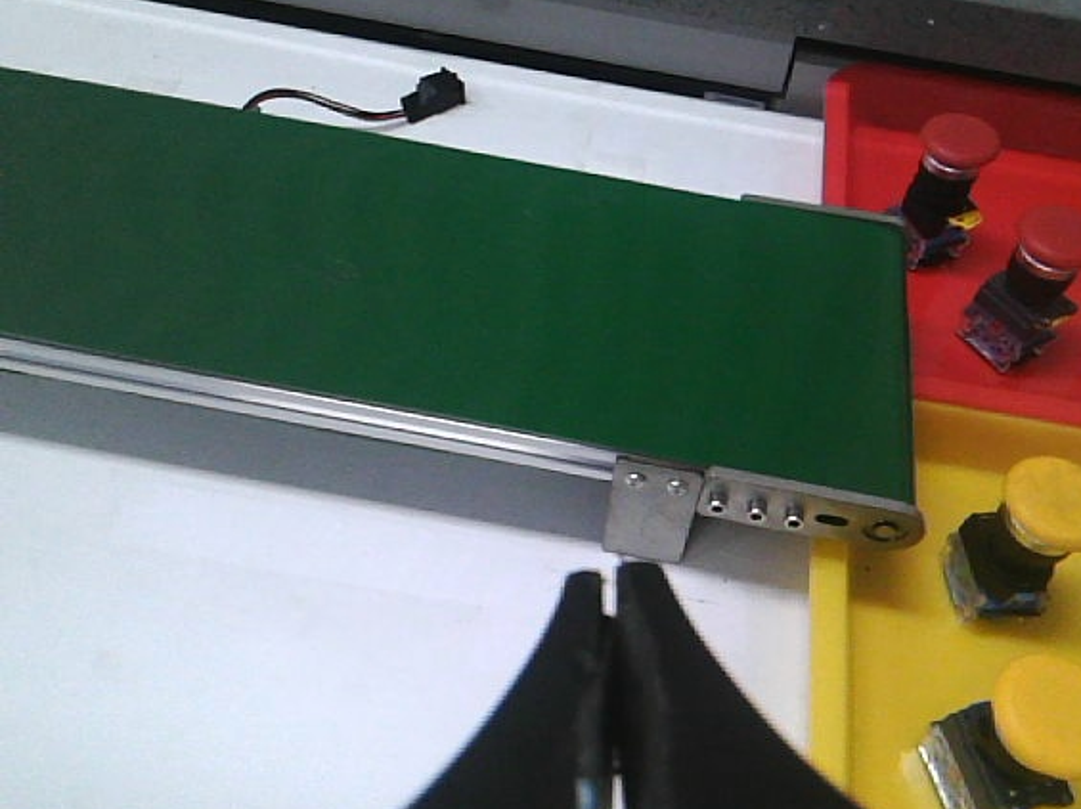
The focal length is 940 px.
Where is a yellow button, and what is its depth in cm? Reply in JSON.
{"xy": [1057, 720], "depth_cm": 28.6}
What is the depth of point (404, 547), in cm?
39.0
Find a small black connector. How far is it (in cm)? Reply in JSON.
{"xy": [441, 90], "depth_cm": 56.0}
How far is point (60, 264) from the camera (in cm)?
37.5
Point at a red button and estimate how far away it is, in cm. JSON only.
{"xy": [959, 138], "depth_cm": 46.1}
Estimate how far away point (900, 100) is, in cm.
57.1
